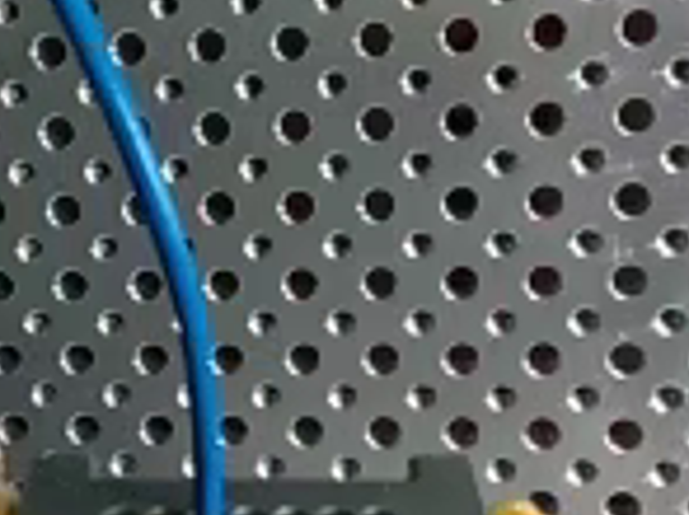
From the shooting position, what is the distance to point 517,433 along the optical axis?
1.188ft

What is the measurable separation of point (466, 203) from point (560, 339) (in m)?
0.041

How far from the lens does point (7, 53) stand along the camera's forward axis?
348mm

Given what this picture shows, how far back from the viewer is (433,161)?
34.6cm

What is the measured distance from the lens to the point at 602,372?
356 millimetres

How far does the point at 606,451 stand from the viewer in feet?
1.185

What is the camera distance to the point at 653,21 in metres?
0.337

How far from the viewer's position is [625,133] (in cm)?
34.1

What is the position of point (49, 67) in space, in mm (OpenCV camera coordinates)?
(-73, -47, 349)

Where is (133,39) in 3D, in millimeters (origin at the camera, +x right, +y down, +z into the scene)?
(-52, -54, 350)

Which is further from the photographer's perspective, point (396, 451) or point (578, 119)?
point (396, 451)

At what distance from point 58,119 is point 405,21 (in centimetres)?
9.0

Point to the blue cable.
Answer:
[138, 138]

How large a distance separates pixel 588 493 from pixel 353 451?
61mm

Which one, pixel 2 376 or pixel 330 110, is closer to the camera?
pixel 330 110

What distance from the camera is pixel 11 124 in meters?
0.352
